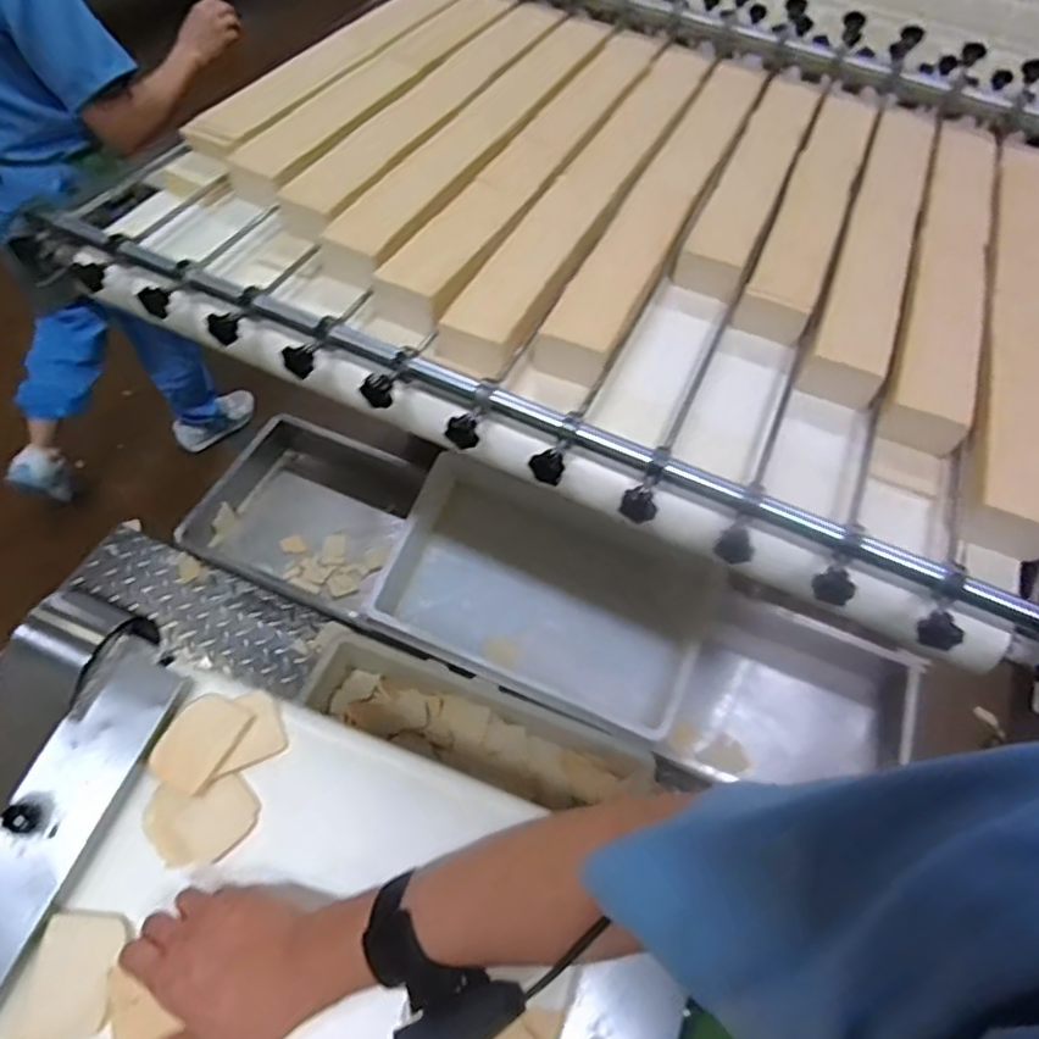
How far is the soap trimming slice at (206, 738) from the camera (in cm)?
57.7
